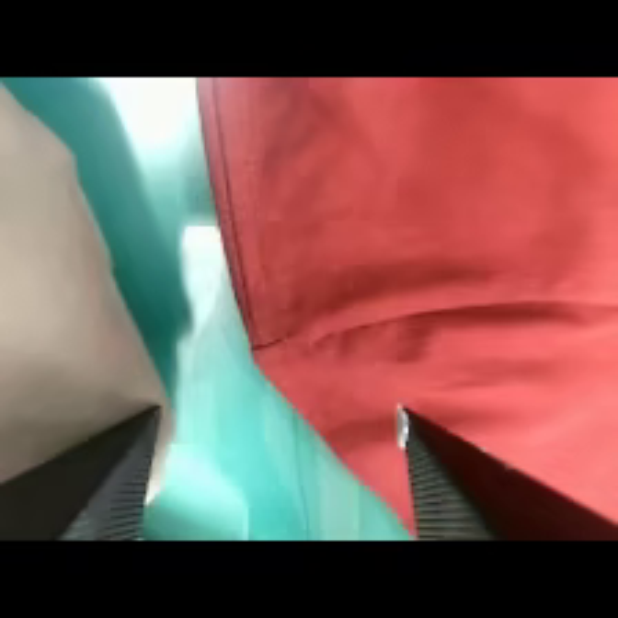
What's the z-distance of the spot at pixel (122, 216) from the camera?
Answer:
17.7 cm
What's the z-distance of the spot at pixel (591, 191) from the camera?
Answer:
18.5 cm
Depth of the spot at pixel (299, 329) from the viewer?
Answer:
19.6 cm
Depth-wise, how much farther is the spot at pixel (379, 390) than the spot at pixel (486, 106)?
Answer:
3.7 cm
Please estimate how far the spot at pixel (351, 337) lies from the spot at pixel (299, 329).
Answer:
1.7 cm
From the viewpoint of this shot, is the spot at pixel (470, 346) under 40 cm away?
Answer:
Yes
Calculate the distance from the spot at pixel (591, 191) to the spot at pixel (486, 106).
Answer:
4.1 cm
